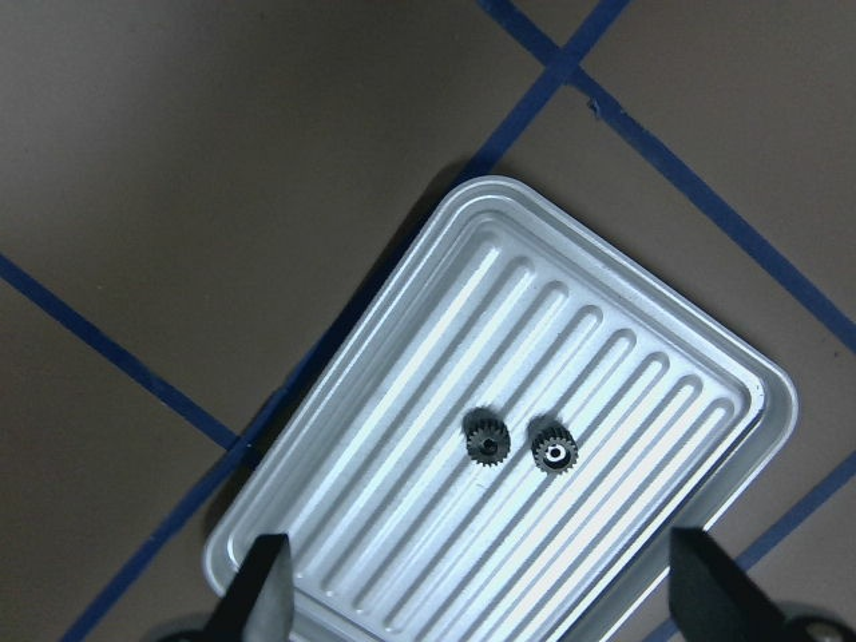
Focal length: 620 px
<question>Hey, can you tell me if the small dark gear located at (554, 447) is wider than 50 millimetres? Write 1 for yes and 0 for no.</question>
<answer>0</answer>
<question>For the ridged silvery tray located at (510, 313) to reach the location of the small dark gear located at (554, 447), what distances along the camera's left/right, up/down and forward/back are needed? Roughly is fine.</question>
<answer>right by 22 millimetres, down by 65 millimetres and forward by 5 millimetres</answer>
